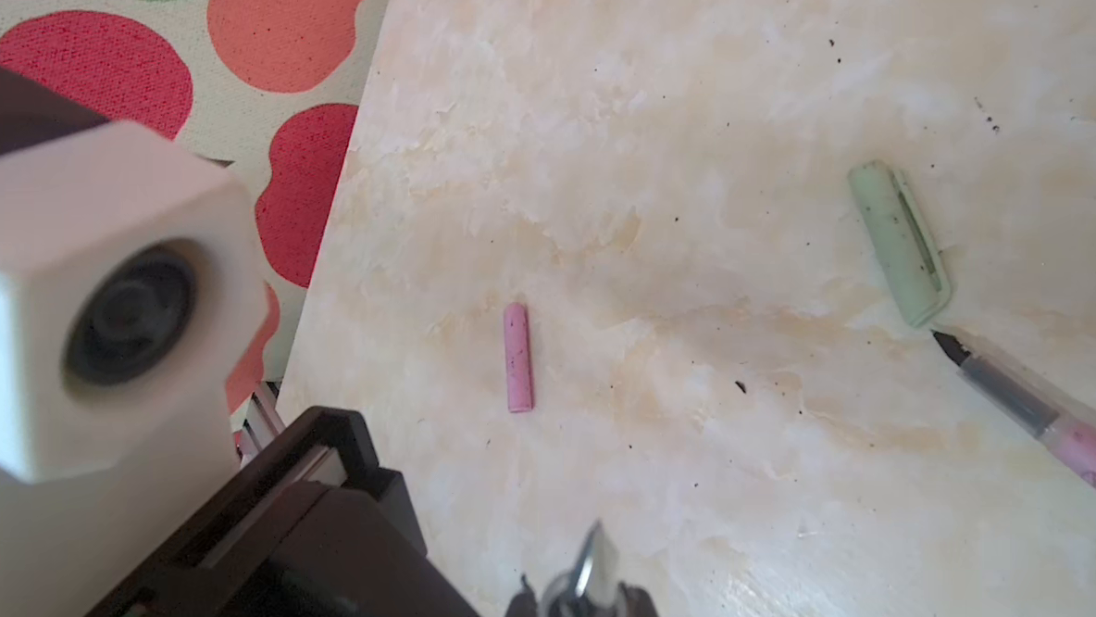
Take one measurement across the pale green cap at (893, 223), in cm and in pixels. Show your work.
Physical size ≈ 5.7 cm
Edge pixels: (866, 162), (934, 318)
Size in the image = sqrt((934 - 866)^2 + (318 - 162)^2) = 170 px
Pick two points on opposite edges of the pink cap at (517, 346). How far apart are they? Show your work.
Physical size ≈ 5.9 cm
Edge pixels: (515, 302), (521, 412)
Size in the image = sqrt((521 - 515)^2 + (412 - 302)^2) = 110 px
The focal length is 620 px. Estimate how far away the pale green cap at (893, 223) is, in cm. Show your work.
Depth = focal length * physical size / size in the image = 620 * 5.7 / 170 = 20.8 cm
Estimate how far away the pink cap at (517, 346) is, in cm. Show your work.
Depth = focal length * physical size / size in the image = 620 * 5.9 / 110 = 33.3 cm
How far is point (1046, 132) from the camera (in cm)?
19.9
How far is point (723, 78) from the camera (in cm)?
29.2
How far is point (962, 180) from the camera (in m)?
0.21
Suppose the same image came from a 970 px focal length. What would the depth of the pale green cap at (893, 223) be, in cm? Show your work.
Depth = focal length * physical size / size in the image = 970 * 5.7 / 170 = 32.5 cm
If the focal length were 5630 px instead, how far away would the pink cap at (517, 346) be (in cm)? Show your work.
Depth = focal length * physical size / size in the image = 5630 * 5.9 / 110 = 302.0 cm
